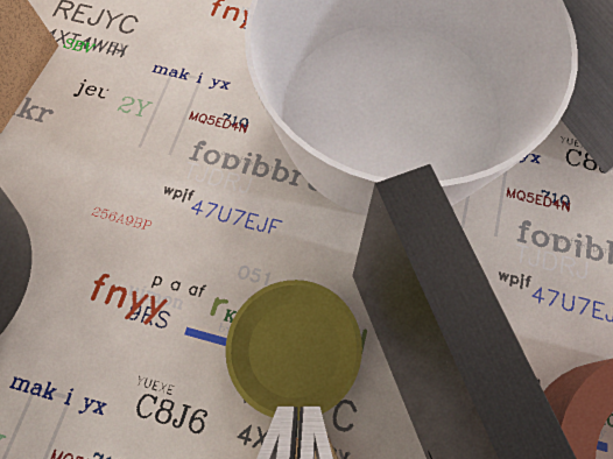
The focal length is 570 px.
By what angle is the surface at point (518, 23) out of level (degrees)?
81
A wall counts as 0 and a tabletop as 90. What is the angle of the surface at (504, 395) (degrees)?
90
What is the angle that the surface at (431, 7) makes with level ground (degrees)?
79
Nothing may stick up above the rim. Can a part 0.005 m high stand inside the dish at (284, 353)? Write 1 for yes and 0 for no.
1
